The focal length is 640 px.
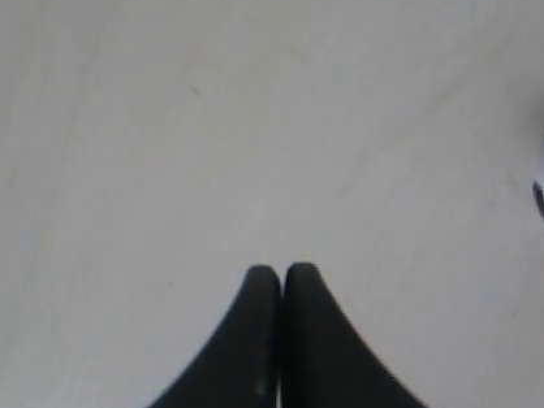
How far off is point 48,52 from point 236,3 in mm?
49

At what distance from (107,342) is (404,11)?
0.125 metres

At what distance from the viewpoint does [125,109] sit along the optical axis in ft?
0.545

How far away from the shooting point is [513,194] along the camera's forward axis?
171 millimetres

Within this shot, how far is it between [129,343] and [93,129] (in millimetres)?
65

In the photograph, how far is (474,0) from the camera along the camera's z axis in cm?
15.3

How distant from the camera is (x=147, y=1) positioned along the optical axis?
0.511 feet

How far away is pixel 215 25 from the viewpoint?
15.7 cm

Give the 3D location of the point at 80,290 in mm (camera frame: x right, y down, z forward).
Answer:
(-54, 24, 187)

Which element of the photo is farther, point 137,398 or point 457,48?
point 137,398

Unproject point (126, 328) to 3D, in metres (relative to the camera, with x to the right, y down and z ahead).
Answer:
(-0.042, 0.035, 0.191)

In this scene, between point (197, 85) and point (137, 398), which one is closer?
point (197, 85)

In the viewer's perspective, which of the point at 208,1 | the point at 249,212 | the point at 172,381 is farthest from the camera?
the point at 172,381

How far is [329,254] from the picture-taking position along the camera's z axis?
0.180 m

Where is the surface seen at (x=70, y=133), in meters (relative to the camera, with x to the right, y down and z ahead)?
(-0.053, -0.019, 0.169)

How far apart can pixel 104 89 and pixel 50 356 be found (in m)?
0.083

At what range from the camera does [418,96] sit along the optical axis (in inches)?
6.38

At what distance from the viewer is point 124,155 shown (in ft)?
0.561

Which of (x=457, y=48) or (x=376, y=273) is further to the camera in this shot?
(x=376, y=273)

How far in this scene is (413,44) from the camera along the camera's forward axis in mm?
157

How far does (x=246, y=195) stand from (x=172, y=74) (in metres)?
0.038

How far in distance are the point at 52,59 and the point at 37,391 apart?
0.101 meters

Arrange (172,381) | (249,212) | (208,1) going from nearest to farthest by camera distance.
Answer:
(208,1) < (249,212) < (172,381)
